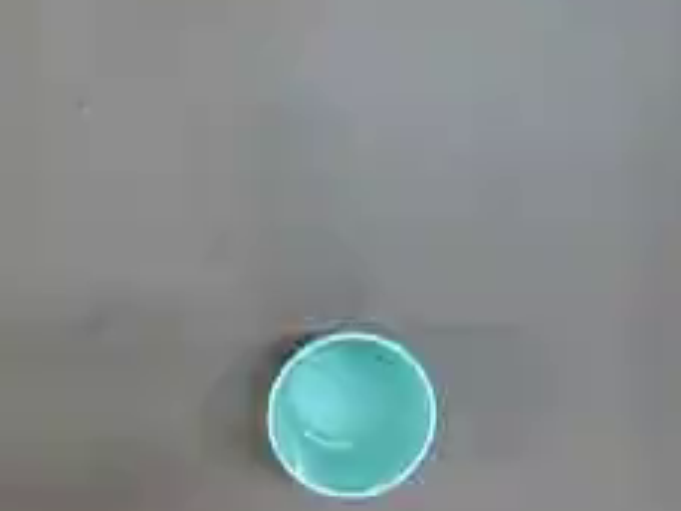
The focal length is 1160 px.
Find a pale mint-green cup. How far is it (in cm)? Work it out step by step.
Position in the image: (350, 404)
Opposite edges: (352, 333), (352, 497)
Size in pixels = 497 - 333 = 164 px
Real size ~ 8.2 cm
Distance from the camera = focal length * real size / size in pixels = 1160 * 8.2 / 164 = 58.0 cm
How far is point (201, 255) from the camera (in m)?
0.602
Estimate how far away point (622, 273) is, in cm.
60.9
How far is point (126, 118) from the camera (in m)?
0.593
